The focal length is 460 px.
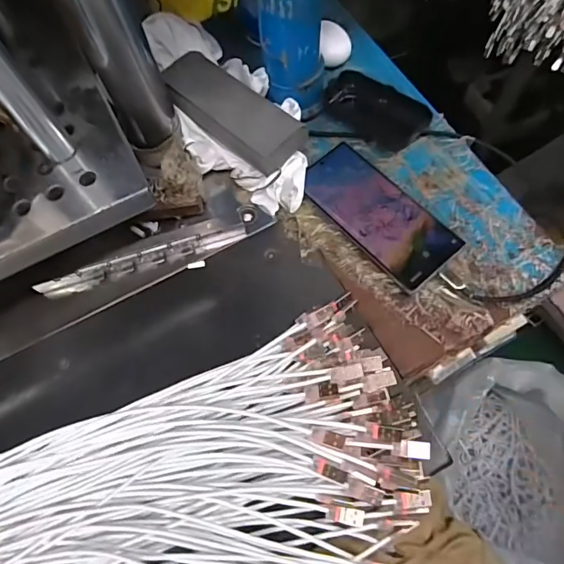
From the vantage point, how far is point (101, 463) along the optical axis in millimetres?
354

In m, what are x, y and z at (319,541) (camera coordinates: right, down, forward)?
(0.028, 0.190, 0.334)

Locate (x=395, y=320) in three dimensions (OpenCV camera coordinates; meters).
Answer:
(0.099, 0.034, 0.399)

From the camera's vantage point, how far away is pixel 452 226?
42.8cm

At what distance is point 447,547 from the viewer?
1.484 feet

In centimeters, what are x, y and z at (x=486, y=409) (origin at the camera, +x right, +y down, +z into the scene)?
(43.8, 27.3, 97.9)

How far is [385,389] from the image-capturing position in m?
0.358

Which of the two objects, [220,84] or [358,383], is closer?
[358,383]

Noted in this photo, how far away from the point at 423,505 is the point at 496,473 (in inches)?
28.63

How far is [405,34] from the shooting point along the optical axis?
1632 millimetres

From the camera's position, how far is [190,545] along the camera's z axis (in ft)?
1.110

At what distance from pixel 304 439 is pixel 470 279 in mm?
205

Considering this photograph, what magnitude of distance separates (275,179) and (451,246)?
0.573ft

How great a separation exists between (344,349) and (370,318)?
4.4 cm

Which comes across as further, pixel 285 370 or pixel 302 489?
pixel 285 370

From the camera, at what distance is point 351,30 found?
1.688 ft

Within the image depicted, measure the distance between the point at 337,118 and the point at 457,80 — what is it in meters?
1.385

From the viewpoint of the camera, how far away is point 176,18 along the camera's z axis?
1.582 feet

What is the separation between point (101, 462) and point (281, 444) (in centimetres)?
14.1

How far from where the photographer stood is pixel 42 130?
311 millimetres

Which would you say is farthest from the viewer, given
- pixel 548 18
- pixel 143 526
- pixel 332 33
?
pixel 548 18

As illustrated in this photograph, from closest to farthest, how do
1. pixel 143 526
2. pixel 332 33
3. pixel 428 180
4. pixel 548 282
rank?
pixel 143 526, pixel 548 282, pixel 428 180, pixel 332 33

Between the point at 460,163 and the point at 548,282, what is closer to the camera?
the point at 548,282
